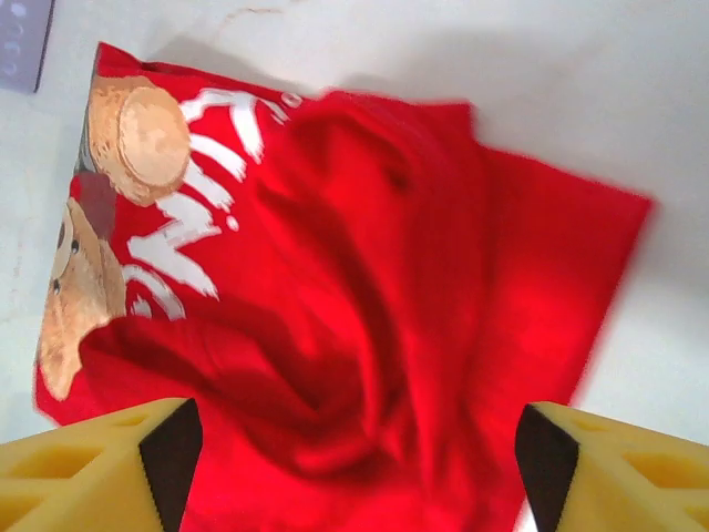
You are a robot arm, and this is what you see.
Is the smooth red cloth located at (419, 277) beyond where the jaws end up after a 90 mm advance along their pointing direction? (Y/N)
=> N.
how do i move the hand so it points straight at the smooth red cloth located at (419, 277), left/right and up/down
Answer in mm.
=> Right 19 mm, then up 8 mm.
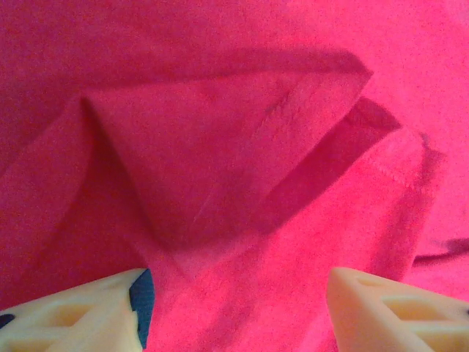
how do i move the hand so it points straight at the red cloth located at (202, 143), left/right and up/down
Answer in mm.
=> Left 12 mm, then up 41 mm.
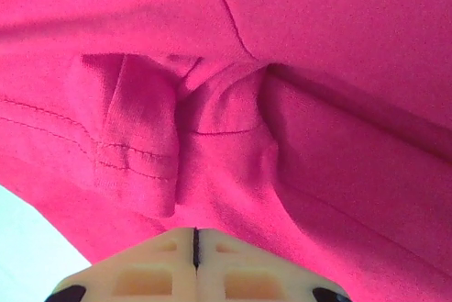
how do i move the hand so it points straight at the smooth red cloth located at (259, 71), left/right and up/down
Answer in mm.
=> Right 17 mm, then up 39 mm.
